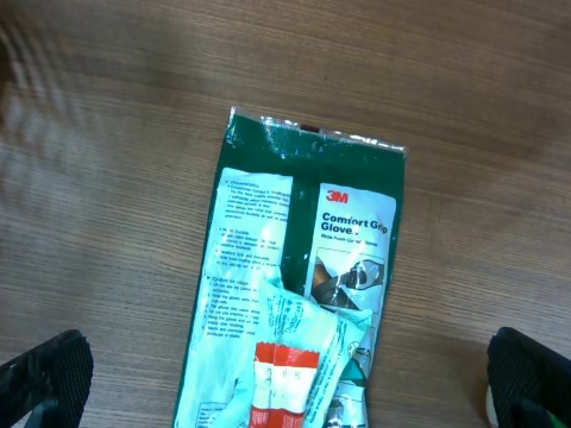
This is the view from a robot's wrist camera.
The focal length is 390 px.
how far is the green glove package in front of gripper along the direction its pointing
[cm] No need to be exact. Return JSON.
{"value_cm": 16}
